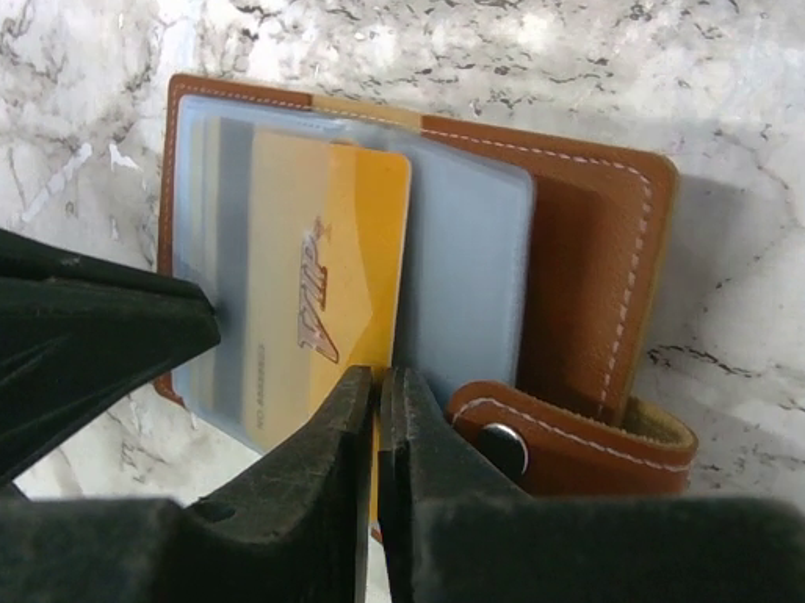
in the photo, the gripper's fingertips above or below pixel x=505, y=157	Below.
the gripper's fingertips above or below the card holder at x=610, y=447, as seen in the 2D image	Above.
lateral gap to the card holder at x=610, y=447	3.7 cm right.
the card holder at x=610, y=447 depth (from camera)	10.7 cm.
